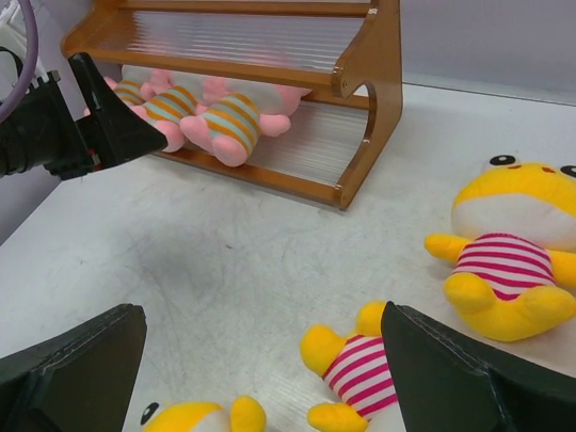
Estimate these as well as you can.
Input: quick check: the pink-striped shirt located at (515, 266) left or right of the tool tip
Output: right
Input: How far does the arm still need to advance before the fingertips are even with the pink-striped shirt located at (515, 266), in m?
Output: 0.141
